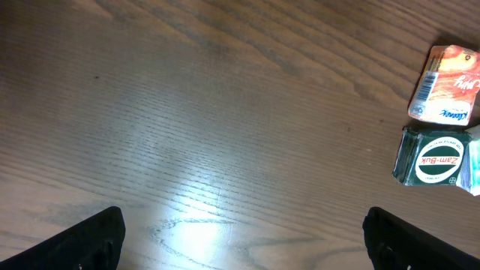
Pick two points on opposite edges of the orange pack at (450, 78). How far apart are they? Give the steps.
Actual span ≈ 7.3 cm
Edge pixels: (436, 122), (461, 47)
Span in the image = √((461 - 436)² + (122 - 47)²) = 79 px
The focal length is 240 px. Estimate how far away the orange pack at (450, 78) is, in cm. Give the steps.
Distance from the camera = focal length × actual span / span in the image = 240 × 7.3 / 79 = 22.2 cm
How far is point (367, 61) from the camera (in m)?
0.249
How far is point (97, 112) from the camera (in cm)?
24.0
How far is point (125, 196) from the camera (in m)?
0.270
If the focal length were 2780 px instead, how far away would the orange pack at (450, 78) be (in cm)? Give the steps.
Distance from the camera = focal length × actual span / span in the image = 2780 × 7.3 / 79 = 256.9 cm
